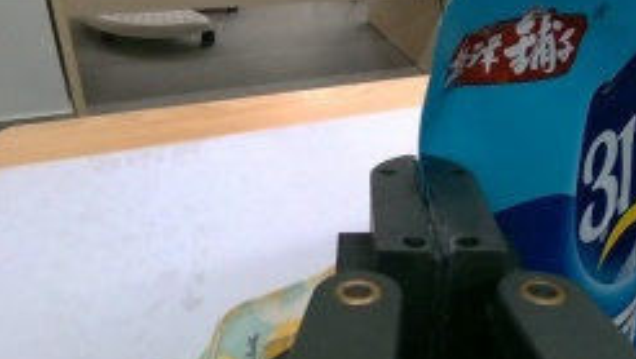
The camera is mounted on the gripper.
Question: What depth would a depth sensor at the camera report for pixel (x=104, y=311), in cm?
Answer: ~35 cm

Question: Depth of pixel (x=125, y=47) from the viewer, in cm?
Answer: ~196 cm

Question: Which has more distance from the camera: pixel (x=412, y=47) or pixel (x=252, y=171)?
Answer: pixel (x=412, y=47)

